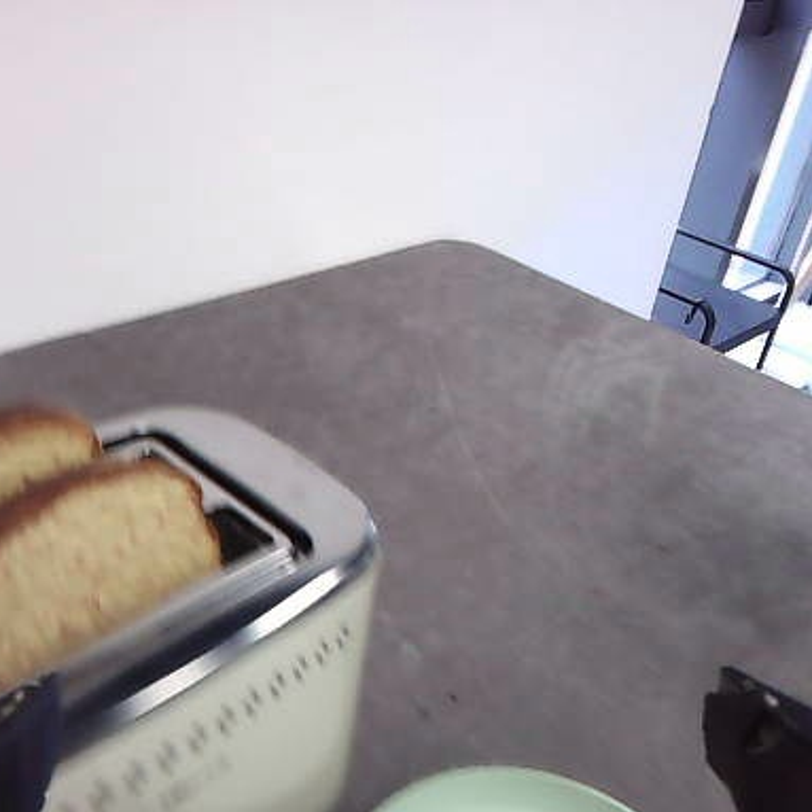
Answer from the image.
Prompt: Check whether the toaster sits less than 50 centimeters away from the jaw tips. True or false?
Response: true

